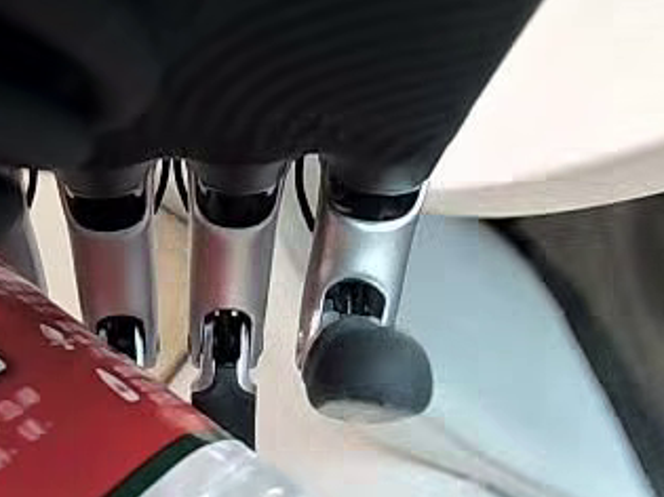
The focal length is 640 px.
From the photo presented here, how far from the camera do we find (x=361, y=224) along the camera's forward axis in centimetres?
12.0

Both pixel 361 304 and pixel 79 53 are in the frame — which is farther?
pixel 361 304

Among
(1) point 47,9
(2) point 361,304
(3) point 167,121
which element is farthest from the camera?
(2) point 361,304

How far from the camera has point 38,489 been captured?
61mm

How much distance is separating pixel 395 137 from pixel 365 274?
0.148 ft

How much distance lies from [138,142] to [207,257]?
0.183ft

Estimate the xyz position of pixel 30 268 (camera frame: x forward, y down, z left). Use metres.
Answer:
(0.119, 0.003, 0.058)

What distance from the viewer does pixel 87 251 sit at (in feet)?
0.392

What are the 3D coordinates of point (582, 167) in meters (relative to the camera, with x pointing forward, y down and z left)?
(0.222, -0.022, -0.073)

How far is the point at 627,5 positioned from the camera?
9.49 inches

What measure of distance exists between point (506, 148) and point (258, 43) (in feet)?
0.647

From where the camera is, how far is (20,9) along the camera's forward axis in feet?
0.154

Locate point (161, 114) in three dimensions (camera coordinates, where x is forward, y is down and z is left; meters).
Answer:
(0.069, -0.014, 0.018)

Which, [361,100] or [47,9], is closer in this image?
[47,9]

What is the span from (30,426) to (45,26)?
42 mm

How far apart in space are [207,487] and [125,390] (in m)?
0.017

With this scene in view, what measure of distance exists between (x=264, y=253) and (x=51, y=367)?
63mm

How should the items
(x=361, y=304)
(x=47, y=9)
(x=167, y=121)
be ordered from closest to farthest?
1. (x=47, y=9)
2. (x=167, y=121)
3. (x=361, y=304)

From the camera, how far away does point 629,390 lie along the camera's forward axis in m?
0.816

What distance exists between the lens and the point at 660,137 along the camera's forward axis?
205mm

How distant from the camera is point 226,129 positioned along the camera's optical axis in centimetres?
7.4

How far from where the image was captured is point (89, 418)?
0.224ft

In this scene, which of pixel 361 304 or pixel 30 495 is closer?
pixel 30 495
